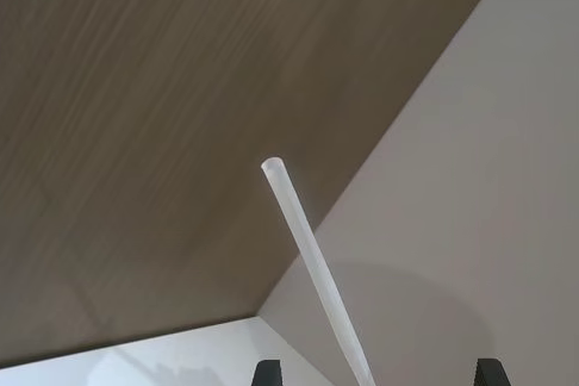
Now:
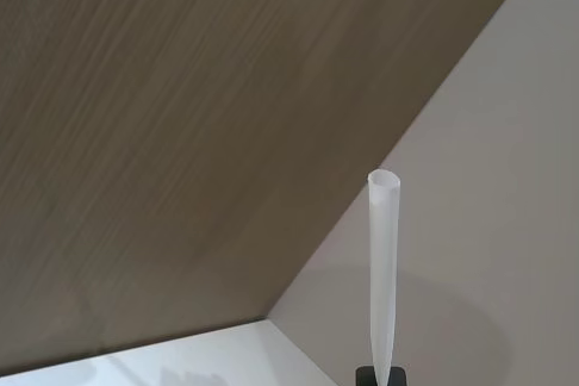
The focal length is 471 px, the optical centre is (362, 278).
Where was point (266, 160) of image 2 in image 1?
[250, 160]
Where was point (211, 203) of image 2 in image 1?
[199, 201]
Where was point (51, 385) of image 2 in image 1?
[50, 376]
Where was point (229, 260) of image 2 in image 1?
[218, 257]
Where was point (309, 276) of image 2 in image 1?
[298, 273]
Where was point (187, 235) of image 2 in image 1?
[177, 232]
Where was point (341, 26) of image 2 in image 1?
[317, 33]
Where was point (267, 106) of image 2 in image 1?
[249, 109]
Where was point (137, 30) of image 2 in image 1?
[123, 41]
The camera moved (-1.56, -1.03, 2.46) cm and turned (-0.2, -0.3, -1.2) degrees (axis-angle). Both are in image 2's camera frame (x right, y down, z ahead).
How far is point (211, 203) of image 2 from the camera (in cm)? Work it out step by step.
Same point in image 1: (199, 201)
Lens distortion: small
Without the rotation = (199, 201) rotated by (0.2, 0.3, 1.2) degrees = (203, 196)
Disparity in x = 203 - 211 = -8 px, too small to triangulate
Depth by eye: about 43.4 cm
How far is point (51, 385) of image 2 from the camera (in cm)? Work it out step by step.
Same point in image 1: (50, 376)
Lens distortion: small
Without the rotation = (50, 376) rotated by (0.2, 0.3, 1.2) degrees = (52, 367)
Disparity in y = 367 - 385 = -18 px
Pixels from centre = 367 - 278 = 89 px
Depth = (focal length * move down - pixels from centre * move ahead) / disparity = (471 * (-1.03) - 89 * 2.46) / (-18) = (-485.13 - 218.94) / (-18) = -704.07 / (-18) = 39.1 cm
